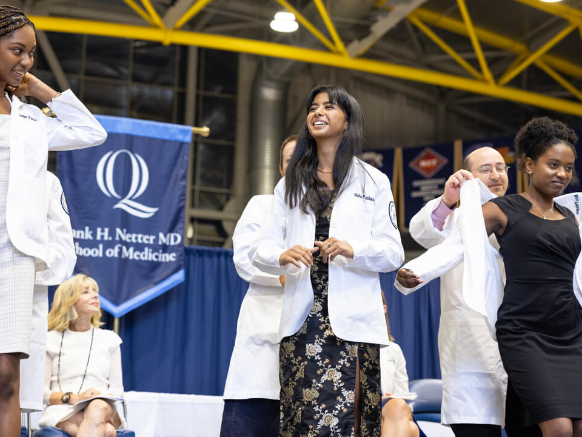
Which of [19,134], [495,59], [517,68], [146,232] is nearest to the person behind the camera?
[19,134]

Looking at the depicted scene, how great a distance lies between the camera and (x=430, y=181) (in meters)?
10.4

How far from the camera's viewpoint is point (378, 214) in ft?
7.98

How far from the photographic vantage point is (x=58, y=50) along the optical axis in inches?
427

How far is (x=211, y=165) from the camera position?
11.3 m

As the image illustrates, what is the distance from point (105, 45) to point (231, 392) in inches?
367

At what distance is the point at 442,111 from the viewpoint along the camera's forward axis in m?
12.5

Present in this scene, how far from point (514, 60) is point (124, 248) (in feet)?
27.2

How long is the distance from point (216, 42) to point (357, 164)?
6.60m

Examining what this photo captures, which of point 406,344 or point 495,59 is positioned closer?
point 406,344

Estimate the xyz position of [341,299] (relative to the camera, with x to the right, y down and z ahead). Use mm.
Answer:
(149, 242, 2262)

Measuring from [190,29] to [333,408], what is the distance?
373 inches

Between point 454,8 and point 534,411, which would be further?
point 454,8

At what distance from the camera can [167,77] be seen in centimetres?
1128

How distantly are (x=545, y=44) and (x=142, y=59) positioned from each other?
5.72 meters

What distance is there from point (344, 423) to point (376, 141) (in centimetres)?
1011

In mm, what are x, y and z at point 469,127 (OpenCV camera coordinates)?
(2983, -1526, 12710)

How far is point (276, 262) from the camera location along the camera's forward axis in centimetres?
230

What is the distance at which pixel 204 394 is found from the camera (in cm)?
573

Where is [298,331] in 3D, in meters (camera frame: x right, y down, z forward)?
(0.02, 0.34, 2.26)

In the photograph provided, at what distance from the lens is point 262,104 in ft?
36.1

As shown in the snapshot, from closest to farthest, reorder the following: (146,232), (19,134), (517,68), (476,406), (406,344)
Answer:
(19,134)
(476,406)
(146,232)
(406,344)
(517,68)

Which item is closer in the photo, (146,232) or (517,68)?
(146,232)
